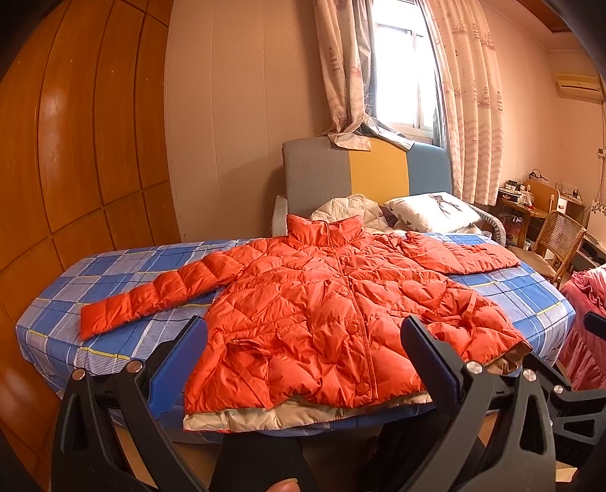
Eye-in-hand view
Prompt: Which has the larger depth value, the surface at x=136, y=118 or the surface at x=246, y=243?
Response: The surface at x=136, y=118

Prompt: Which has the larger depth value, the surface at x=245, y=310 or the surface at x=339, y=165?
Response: The surface at x=339, y=165

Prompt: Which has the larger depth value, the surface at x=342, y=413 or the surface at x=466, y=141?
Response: The surface at x=466, y=141

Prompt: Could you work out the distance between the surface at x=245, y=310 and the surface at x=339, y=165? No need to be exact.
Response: Approximately 44 inches

